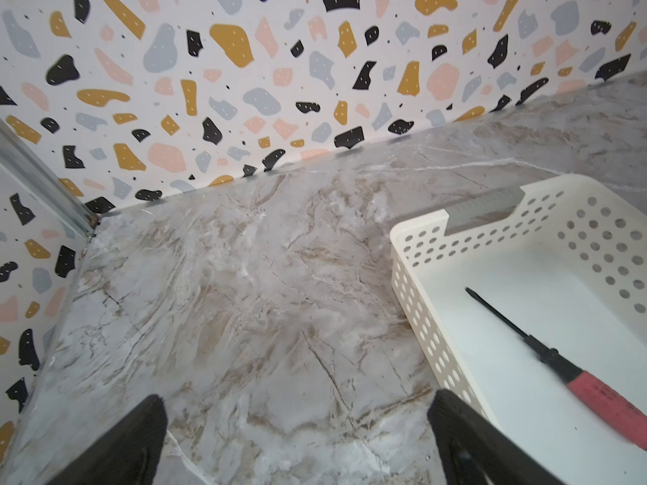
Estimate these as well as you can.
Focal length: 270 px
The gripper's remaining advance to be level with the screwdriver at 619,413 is 7.2 centimeters.
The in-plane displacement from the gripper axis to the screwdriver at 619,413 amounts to 25.1 centimeters right and 10.8 centimeters down.
